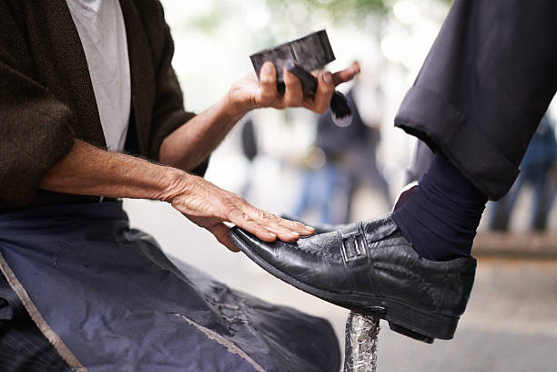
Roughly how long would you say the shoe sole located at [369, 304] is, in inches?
11.0 in
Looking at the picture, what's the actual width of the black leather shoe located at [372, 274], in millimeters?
116 mm
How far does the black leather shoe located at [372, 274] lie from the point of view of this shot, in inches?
39.1 in
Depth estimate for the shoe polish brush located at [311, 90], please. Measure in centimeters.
105.8 cm
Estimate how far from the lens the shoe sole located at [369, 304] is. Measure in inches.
39.2 in
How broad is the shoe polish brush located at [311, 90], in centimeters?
2.8 cm
